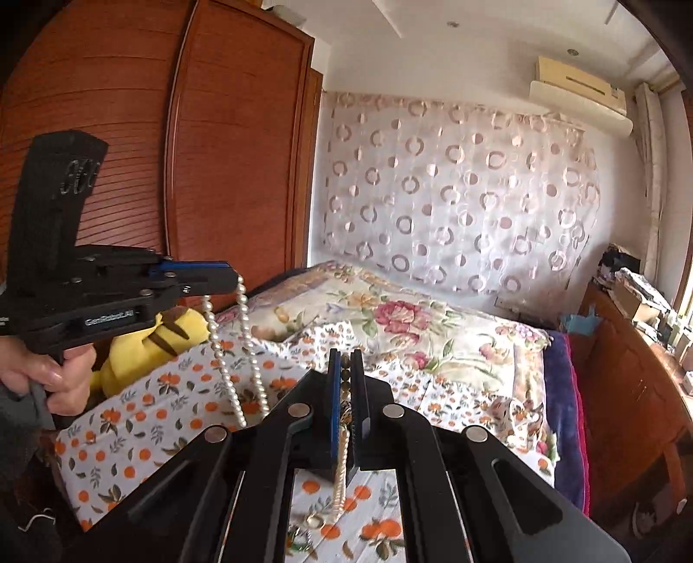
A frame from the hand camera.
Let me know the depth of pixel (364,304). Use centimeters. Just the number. 128.3
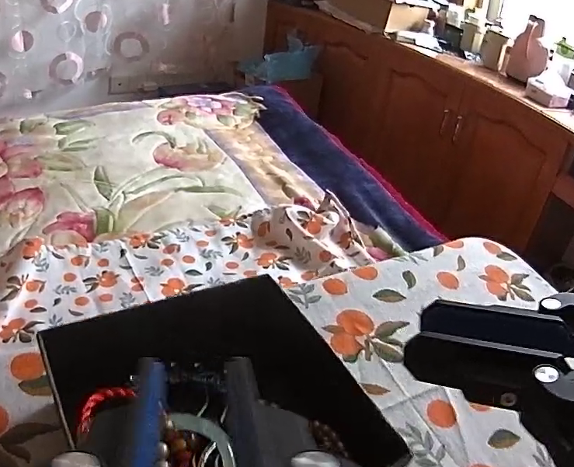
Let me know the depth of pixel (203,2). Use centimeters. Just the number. 188.6
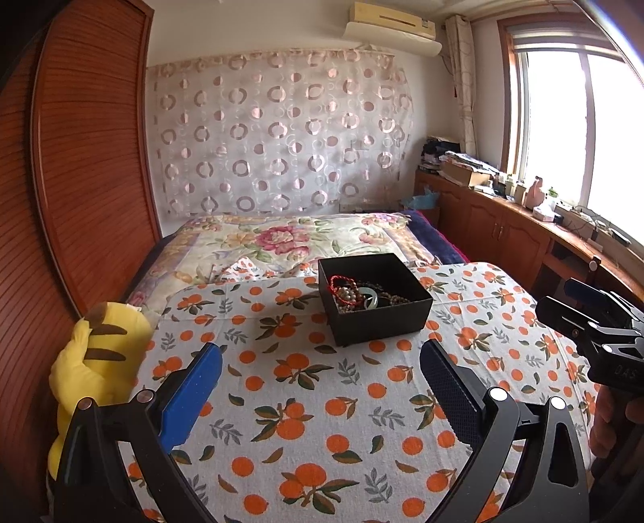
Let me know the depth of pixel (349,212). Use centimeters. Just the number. 224.3
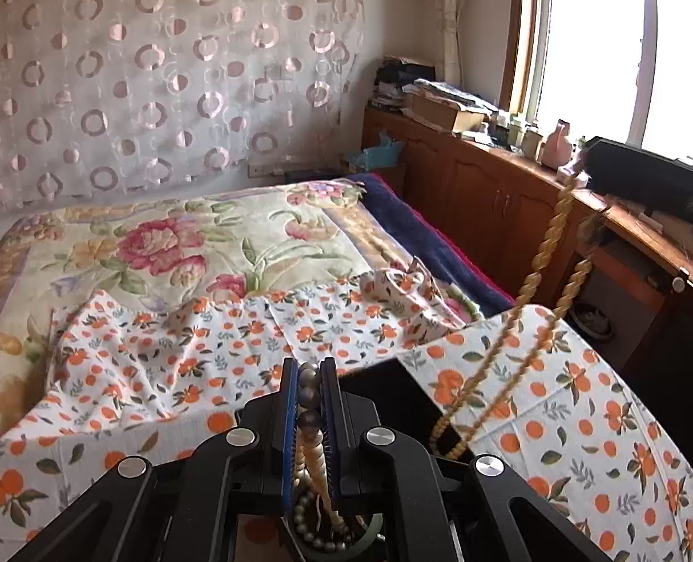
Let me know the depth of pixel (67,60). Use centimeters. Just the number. 103.9
